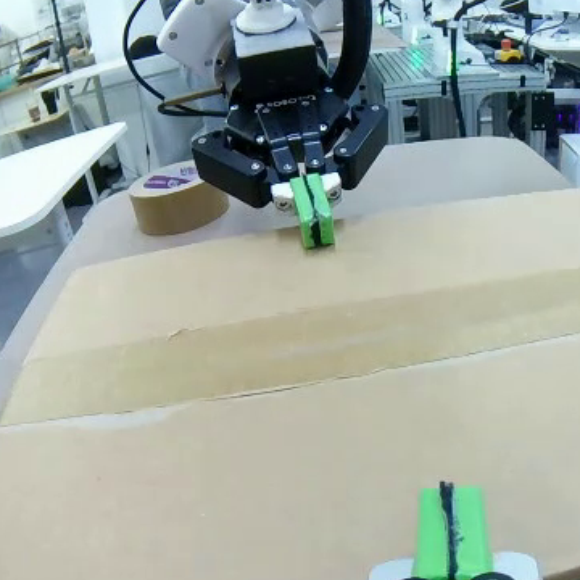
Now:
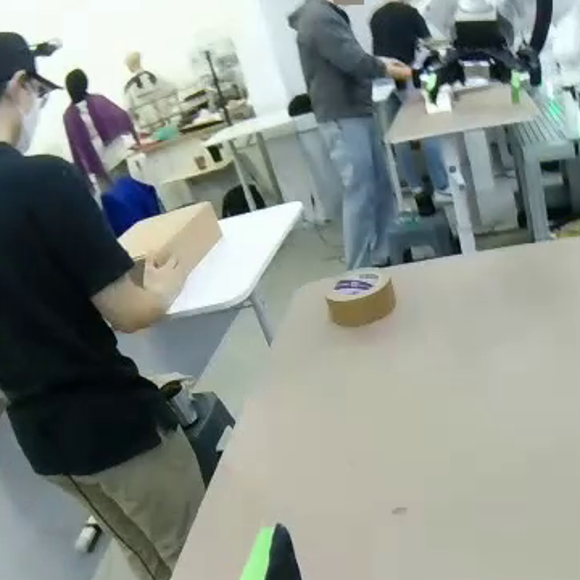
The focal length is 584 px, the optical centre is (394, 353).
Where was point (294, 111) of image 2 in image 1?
[135, 56]
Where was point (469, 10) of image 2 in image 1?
out of view
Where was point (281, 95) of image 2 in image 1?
[124, 41]
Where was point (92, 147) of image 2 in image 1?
out of view
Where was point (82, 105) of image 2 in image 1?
out of view
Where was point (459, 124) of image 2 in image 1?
hidden
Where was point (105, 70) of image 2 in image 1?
out of view
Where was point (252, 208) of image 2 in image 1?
hidden
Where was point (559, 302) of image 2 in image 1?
[460, 198]
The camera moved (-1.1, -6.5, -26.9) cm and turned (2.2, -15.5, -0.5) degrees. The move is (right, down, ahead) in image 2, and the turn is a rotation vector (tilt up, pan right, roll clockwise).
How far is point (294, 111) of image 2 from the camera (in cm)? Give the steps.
Match in image 1: (135, 56)
Lens distortion: too large to triangulate
Depth ≈ 321.7 cm
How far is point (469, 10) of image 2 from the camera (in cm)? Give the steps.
Match in image 1: out of view, so can't triangulate
Depth ≈ 61.7 cm
